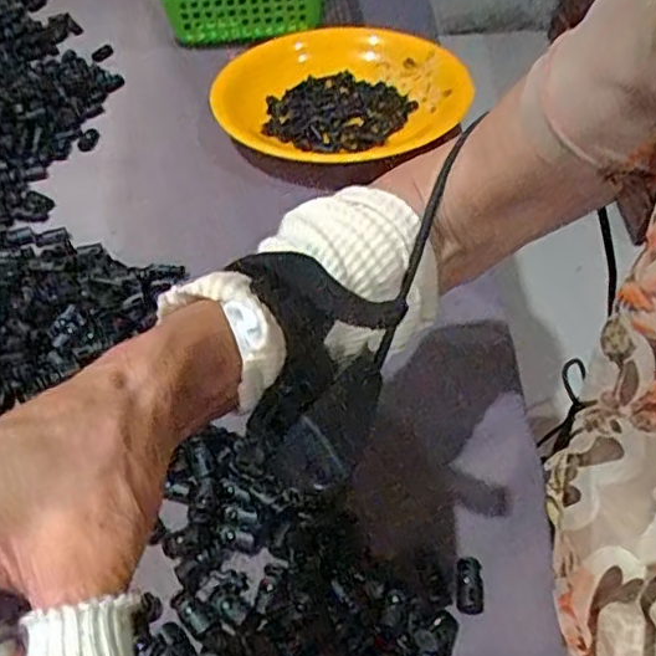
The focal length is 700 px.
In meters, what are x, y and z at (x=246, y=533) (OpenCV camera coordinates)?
(-0.046, 0.116, 0.395)

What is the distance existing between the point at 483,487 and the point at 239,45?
2.057 ft

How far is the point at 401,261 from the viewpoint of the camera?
331mm

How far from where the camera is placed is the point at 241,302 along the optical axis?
24.9cm

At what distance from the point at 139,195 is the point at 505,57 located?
156.9cm

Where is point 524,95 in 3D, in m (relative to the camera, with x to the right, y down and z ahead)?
(0.083, -0.098, 0.293)

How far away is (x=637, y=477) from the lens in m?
0.327

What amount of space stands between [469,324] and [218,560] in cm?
23.7

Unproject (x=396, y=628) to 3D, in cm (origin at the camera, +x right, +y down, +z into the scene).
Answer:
(3.4, 15.0, 34.9)

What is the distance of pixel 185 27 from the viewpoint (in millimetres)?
807

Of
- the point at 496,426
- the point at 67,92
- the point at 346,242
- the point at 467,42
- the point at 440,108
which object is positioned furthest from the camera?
the point at 467,42

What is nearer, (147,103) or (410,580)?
(410,580)

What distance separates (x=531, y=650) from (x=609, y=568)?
64mm

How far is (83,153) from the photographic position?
687mm

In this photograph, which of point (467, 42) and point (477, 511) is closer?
point (477, 511)

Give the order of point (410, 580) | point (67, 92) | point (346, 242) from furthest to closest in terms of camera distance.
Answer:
point (67, 92) > point (410, 580) > point (346, 242)

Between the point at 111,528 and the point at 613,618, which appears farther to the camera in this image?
the point at 613,618

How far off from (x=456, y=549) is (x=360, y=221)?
0.193 metres

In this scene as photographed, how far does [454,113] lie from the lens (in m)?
0.646

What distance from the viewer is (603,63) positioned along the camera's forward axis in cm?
26.3

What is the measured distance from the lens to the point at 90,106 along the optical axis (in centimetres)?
73.4

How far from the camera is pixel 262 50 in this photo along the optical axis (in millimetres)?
738
